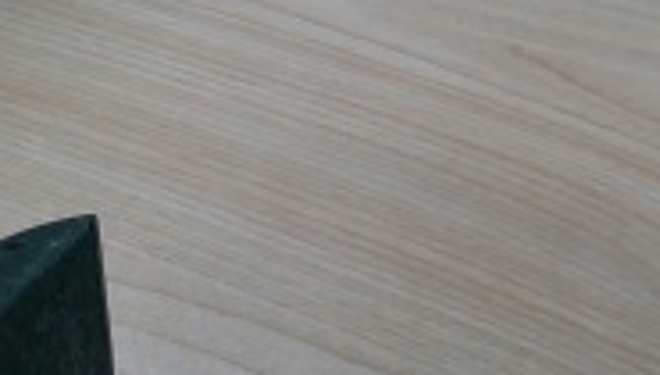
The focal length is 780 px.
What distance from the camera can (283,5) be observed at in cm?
20.7

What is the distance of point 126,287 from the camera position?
14.6 cm

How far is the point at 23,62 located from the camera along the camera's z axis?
0.625ft

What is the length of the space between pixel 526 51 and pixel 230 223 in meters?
0.09

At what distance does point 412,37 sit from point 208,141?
6.1 centimetres

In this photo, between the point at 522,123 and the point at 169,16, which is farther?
the point at 169,16

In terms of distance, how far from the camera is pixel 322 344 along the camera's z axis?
0.14 m

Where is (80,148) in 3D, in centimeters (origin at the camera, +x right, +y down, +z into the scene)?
(-5.4, -0.8, 17.1)

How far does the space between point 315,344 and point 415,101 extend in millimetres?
69

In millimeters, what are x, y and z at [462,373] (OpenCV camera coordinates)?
(23, 32, 133)

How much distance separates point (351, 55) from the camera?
0.633ft

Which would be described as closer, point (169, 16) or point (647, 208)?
point (647, 208)

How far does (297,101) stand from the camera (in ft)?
0.59

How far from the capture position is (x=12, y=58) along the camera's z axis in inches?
7.56

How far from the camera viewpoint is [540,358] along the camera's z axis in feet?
0.44

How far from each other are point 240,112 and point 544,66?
0.07m

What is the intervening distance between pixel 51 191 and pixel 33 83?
1.41 inches

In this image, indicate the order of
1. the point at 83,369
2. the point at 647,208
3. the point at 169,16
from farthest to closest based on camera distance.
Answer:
the point at 169,16
the point at 647,208
the point at 83,369

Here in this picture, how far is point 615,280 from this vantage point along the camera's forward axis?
0.480 ft

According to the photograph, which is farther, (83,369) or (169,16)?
(169,16)

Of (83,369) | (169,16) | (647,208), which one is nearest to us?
(83,369)

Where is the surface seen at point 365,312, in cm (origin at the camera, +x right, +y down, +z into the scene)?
(0.7, 2.3, 14.2)

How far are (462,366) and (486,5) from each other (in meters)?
0.11
